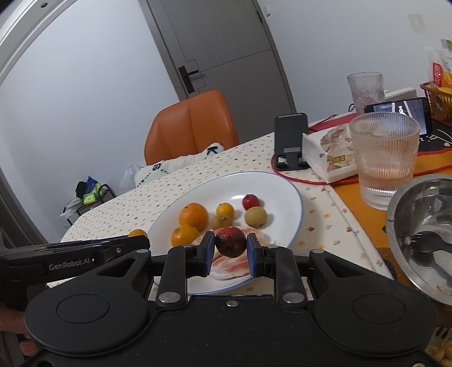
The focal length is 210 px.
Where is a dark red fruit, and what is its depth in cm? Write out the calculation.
Pixel: (229, 238)
Opposite edges: (230, 226), (230, 257)
Size in the image = 257 - 226 = 31 px
Real size ≈ 2.0 cm
Distance from the camera = focal length * real size / size in the image = 210 * 2.0 / 31 = 13.5 cm
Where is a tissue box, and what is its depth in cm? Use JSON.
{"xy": [328, 152], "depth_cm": 24.8}
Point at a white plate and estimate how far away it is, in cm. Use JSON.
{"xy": [280, 198], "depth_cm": 26.0}
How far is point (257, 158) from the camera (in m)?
0.441
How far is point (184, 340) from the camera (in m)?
0.040
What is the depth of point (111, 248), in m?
0.139
